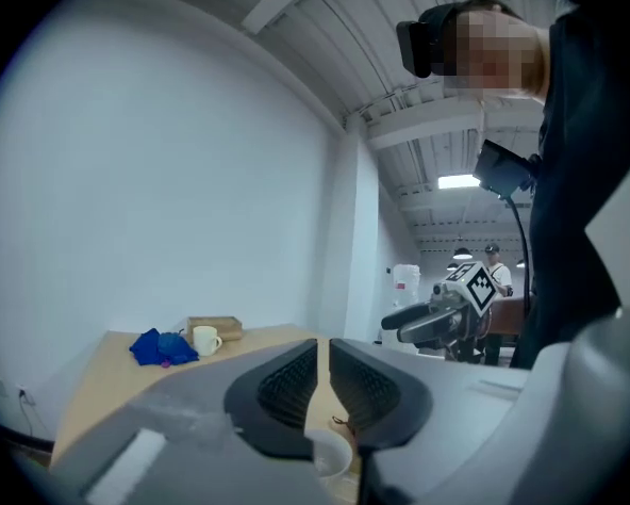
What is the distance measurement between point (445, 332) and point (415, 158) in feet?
7.438

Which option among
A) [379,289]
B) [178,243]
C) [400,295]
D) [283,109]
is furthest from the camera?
[379,289]

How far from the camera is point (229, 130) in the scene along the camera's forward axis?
0.696m

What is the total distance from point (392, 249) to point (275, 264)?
1.941 metres

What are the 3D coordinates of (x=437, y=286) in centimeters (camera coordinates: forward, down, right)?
(24.1, 5.9, 21.9)

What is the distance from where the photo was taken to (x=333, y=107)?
120.2 cm

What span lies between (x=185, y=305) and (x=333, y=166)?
1433mm

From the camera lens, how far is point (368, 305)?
1.220 m

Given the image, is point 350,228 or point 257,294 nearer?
point 257,294

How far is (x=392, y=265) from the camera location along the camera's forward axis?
7.406ft

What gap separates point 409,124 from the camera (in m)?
1.049

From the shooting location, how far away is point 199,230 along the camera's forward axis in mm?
633

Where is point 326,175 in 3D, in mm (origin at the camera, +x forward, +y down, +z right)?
(1243, -634, 91)

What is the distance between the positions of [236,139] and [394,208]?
238.4cm

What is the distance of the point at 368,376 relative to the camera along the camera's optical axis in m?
0.064

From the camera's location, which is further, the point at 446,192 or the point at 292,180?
the point at 446,192

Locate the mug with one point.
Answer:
(330,455)

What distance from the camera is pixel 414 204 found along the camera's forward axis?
7.529ft
